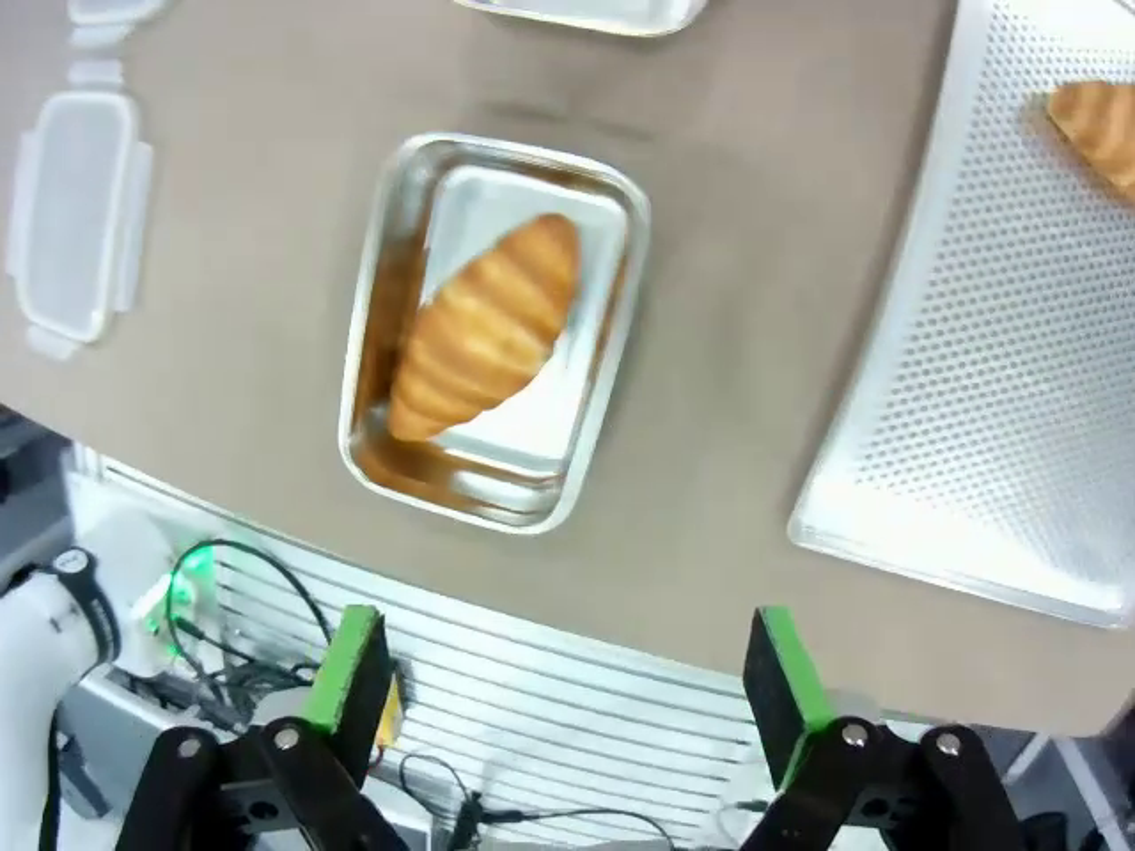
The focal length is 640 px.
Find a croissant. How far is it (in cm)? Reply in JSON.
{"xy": [490, 323], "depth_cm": 30.5}
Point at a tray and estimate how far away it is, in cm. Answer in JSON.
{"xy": [960, 357], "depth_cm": 31.7}
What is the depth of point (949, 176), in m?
0.284
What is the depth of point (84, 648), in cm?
47.2
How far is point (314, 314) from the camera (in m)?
0.363
